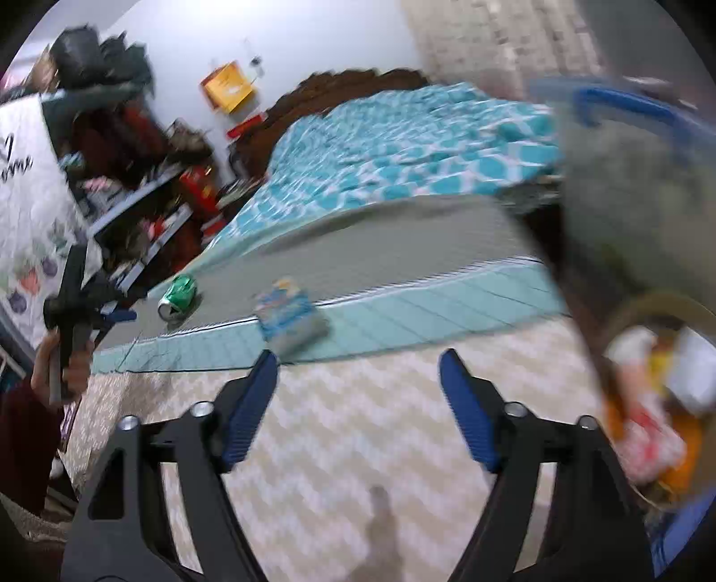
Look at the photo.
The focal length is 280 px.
Camera-to-point at (385, 86) range? -> 1777 mm
Camera distance of the point at (312, 146)? -> 1654 mm
Find which of the point at (273, 195) and the point at (487, 135) lies farther from the camera. -> the point at (273, 195)
Is it the case that the point at (398, 505) is closer to the camera than the point at (360, 308)? Return a boolean. -> true
Checking: how far is the point at (487, 135) from the point at (398, 505)? -> 801 mm
How far into the scene is the point at (260, 215), counting from the camera? -> 891 mm
